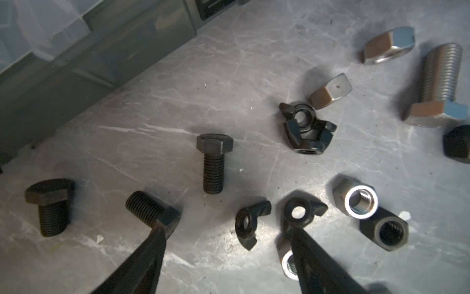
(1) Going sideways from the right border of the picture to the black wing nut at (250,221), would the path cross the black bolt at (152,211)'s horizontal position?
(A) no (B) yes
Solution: A
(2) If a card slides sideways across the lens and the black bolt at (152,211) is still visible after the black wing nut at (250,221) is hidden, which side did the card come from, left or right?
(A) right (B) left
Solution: A
